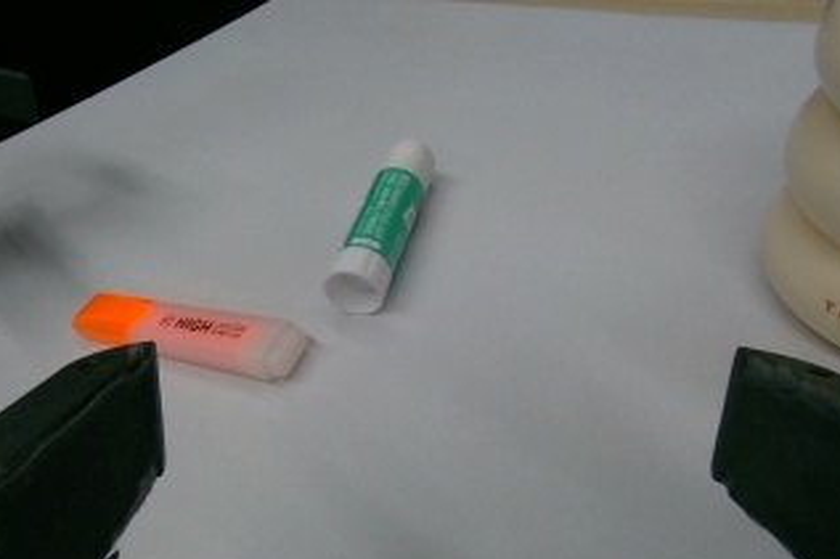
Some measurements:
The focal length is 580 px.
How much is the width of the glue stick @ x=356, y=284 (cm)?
2 cm wide.
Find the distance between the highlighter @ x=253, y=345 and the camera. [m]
I'd say 0.22 m.
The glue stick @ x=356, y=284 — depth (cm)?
Roughly 23 cm from the viewpoint.
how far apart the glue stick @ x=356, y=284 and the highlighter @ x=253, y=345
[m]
The distance is about 0.05 m.
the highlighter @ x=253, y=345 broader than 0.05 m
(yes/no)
no
